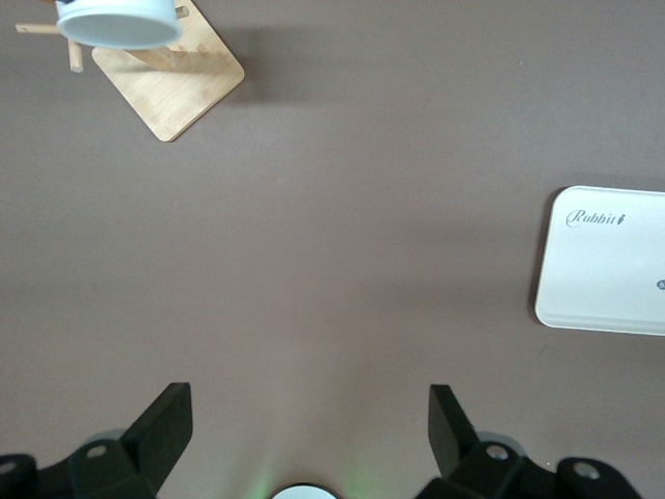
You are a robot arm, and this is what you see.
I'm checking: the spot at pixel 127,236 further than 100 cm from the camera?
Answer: no
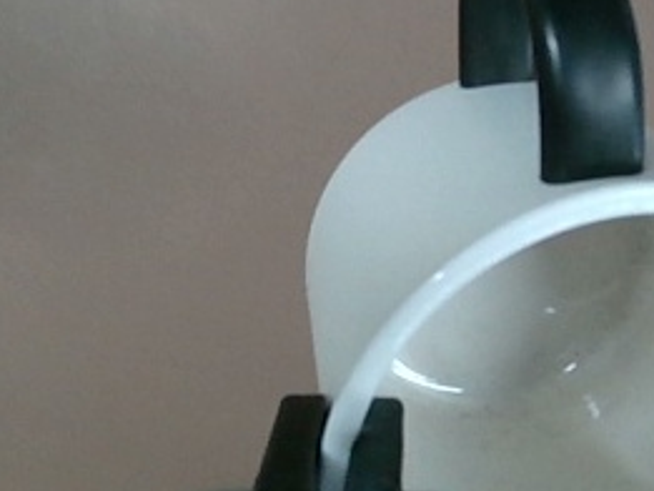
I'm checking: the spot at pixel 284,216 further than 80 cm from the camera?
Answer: no
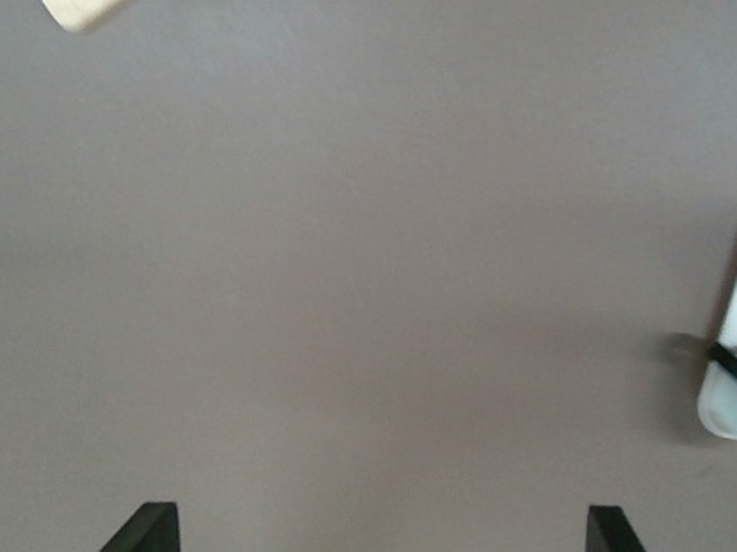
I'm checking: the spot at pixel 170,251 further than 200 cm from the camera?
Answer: no
